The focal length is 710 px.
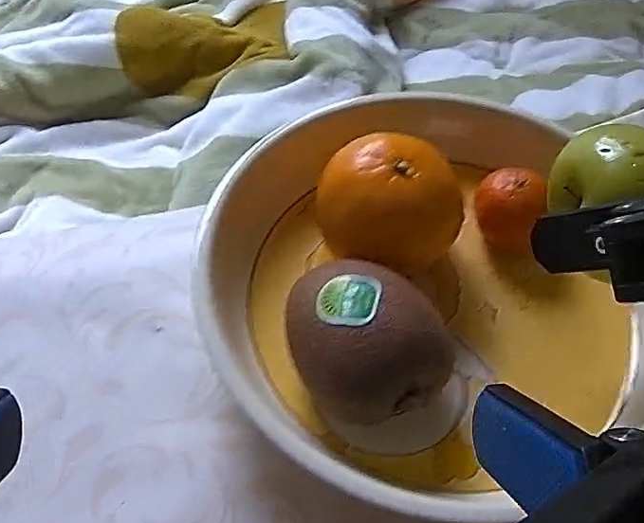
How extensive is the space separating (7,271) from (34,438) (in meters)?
0.083

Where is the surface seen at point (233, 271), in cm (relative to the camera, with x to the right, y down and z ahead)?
(-3.3, 0.4, 26.5)

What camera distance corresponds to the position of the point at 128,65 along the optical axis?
0.619m

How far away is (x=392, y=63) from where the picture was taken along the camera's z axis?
666mm

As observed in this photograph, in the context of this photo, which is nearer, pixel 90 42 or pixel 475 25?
pixel 90 42

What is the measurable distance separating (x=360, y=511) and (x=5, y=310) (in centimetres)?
16.2

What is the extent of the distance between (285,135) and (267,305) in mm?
74

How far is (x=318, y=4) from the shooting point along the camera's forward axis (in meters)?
0.660

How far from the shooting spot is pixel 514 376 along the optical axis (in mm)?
260

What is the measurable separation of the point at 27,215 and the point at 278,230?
1.040 feet

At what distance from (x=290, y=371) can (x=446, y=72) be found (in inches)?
20.63

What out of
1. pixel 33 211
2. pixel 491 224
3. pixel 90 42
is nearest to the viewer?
pixel 491 224

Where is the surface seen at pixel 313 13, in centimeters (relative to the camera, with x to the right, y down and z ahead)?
(-0.5, -23.4, 64.3)

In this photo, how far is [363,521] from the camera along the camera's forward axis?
226 mm

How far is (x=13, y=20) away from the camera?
0.663m

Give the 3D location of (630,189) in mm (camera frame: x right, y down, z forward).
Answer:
(93, -21, 199)

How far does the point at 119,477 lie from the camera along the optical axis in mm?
230

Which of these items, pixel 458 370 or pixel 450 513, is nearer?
pixel 450 513

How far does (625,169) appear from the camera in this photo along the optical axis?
20.0 cm

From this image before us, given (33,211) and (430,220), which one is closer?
(430,220)

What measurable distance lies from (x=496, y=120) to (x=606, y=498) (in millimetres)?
254

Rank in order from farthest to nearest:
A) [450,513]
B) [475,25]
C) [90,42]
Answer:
1. [475,25]
2. [90,42]
3. [450,513]

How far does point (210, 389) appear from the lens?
25.5cm
